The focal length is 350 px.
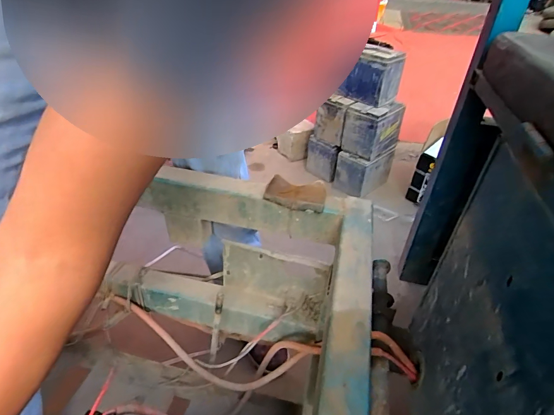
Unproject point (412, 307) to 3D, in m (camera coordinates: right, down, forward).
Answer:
(0.390, 0.289, 1.018)

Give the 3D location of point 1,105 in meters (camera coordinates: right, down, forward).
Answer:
(-0.249, -0.092, 0.320)

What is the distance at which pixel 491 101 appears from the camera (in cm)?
38.3

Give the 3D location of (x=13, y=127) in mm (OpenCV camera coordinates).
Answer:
(-251, -76, 338)

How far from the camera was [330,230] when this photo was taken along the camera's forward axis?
1.601 feet

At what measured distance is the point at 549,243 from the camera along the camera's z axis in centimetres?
22.9

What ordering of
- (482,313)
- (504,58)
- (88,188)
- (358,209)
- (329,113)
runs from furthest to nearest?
(329,113) → (358,209) → (504,58) → (482,313) → (88,188)

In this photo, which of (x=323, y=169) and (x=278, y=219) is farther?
(x=323, y=169)

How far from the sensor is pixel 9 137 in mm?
333

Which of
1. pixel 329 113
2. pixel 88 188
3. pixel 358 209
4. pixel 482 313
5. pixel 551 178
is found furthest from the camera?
pixel 329 113

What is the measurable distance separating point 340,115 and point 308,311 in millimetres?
1140

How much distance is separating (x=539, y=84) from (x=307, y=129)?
4.954ft

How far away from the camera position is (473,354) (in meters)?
0.303

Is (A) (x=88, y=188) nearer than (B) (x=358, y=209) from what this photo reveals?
Yes

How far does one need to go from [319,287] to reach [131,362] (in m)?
0.349

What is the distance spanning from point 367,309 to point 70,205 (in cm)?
27.3

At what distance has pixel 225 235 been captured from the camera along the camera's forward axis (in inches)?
27.15

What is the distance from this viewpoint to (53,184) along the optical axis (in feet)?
0.620

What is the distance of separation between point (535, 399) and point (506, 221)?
146 mm

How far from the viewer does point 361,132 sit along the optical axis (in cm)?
149.2

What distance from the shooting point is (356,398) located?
0.276 metres

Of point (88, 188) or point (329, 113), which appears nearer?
point (88, 188)

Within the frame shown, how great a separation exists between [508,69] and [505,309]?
0.723 ft
